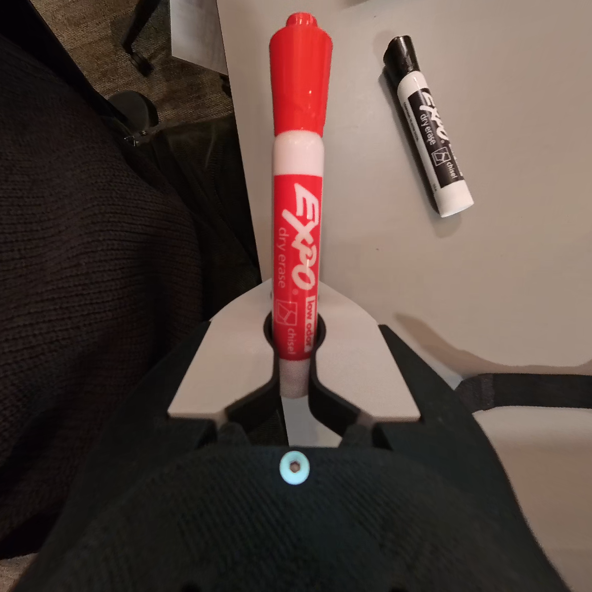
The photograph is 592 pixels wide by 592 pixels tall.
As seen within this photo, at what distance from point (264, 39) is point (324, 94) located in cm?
18.2

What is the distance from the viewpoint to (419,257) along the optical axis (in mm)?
173

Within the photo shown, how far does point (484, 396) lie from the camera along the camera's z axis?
15.5 centimetres

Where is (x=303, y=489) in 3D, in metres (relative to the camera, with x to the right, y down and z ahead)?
(0.001, 0.037, 0.047)

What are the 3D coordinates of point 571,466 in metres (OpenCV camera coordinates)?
(0.176, 0.109, 0.159)

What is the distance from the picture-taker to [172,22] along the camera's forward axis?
0.584m

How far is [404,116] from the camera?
176mm

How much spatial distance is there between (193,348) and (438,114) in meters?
0.197

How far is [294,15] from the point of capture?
2.61 inches

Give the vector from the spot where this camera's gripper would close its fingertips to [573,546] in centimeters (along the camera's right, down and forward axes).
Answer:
(17.6, 16.6, 1.2)

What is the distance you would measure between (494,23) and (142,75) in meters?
1.301

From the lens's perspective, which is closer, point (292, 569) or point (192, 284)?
point (292, 569)

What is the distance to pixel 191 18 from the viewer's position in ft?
1.884

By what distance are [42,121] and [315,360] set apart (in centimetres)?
25.1

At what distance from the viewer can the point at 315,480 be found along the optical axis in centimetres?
4.9

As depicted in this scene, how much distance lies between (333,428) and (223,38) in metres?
0.277

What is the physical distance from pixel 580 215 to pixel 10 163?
0.360 metres

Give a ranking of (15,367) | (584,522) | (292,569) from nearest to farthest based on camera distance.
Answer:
(292,569) → (15,367) → (584,522)

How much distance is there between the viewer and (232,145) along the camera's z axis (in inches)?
10.36

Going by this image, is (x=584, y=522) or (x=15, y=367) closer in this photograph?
(x=15, y=367)

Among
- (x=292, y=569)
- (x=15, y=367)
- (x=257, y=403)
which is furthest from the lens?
(x=15, y=367)

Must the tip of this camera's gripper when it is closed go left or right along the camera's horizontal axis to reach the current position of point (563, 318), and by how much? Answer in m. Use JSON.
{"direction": "right", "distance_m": 0.173}

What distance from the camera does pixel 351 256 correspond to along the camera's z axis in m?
0.180

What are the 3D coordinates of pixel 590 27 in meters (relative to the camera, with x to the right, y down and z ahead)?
(0.190, -0.173, 0.160)

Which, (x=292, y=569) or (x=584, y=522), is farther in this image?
(x=584, y=522)

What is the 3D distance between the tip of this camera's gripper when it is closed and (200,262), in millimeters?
108

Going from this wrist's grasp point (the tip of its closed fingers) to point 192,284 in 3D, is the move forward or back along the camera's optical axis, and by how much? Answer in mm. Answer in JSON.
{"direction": "forward", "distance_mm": 60}
